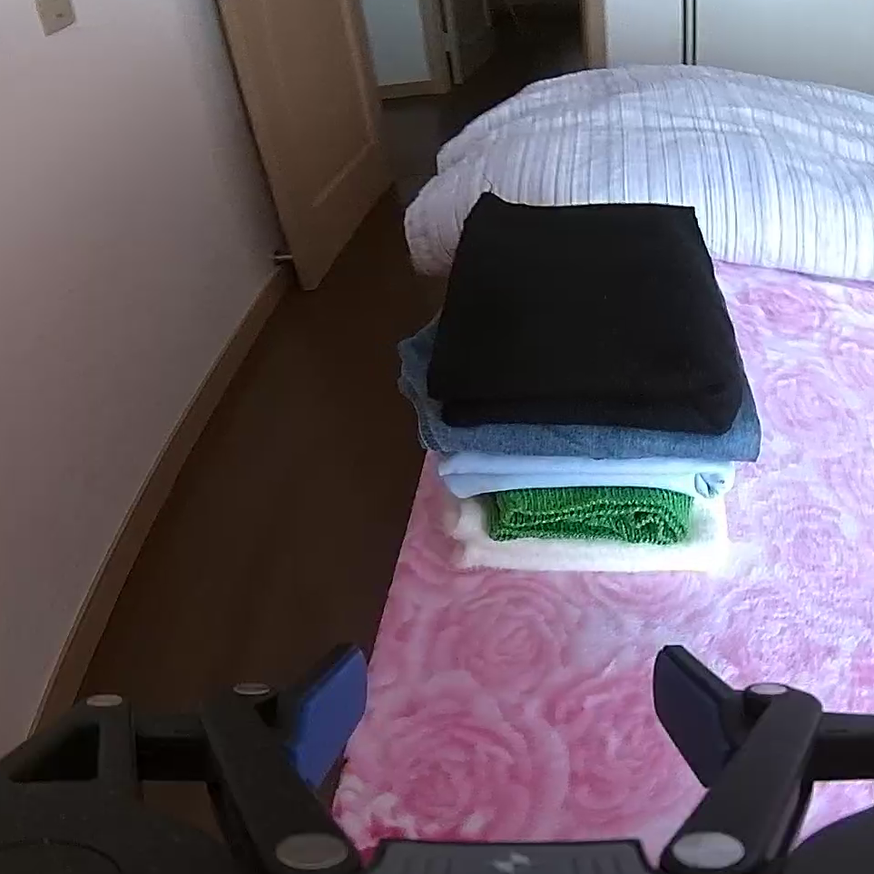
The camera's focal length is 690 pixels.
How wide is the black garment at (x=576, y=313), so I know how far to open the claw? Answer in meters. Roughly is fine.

Just about 0.21 m.

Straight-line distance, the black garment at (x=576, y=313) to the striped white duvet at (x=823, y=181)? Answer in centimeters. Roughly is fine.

I'd say 55 cm.

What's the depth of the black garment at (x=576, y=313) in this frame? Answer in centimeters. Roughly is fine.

It's roughly 48 cm from the lens.

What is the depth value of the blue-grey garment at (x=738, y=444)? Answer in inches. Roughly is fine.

Approximately 18 in.

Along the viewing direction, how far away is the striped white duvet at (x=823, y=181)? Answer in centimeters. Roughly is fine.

Close to 77 cm.

